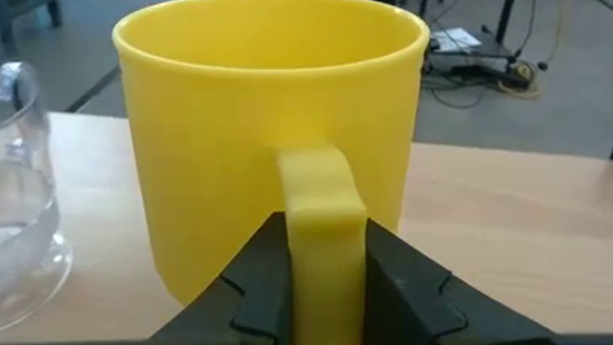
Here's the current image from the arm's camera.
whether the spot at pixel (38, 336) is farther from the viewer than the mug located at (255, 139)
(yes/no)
yes
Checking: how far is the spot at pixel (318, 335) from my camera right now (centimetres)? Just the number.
9.0
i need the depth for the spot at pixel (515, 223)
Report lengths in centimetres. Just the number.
26.7
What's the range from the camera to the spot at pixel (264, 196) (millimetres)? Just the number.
110
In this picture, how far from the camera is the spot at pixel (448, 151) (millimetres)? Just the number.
323
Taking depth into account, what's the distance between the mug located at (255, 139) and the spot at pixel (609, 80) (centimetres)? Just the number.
324.1
